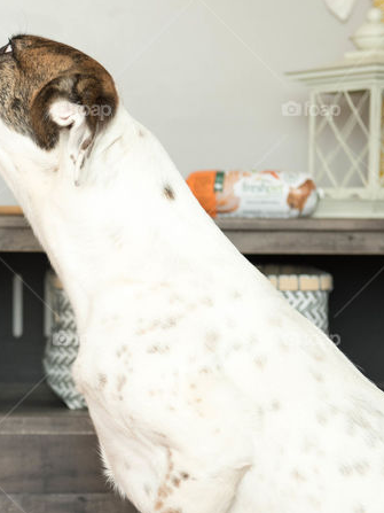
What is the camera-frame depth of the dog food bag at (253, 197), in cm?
235.7
